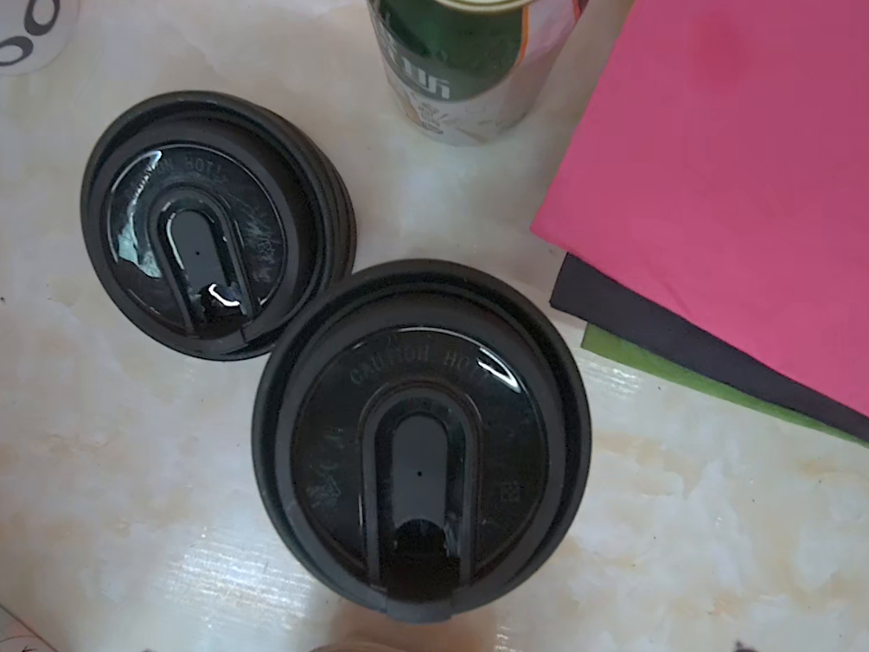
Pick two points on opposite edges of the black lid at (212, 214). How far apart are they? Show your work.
True size ~ 8.5 cm
Edges: (118, 308), (299, 130)
Size in pixels = sqrt((299 - 118)**2 + (308 - 130)**2) = 254 px
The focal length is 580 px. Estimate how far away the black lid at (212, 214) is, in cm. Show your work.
Depth = focal length * true size / size in pixels = 580 * 8.5 / 254 = 19.4 cm
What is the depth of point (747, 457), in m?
0.270
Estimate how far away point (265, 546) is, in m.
0.272
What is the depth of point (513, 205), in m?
0.252
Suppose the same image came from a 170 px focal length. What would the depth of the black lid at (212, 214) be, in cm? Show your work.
Depth = focal length * true size / size in pixels = 170 * 8.5 / 254 = 5.7 cm
